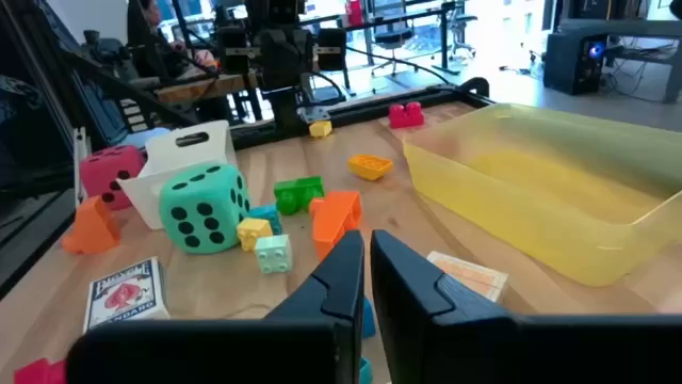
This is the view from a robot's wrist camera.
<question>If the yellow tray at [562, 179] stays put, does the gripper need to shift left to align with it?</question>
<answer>no</answer>
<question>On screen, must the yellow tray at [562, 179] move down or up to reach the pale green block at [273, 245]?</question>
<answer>down</answer>
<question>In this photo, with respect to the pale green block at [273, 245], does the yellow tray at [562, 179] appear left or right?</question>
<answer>right</answer>
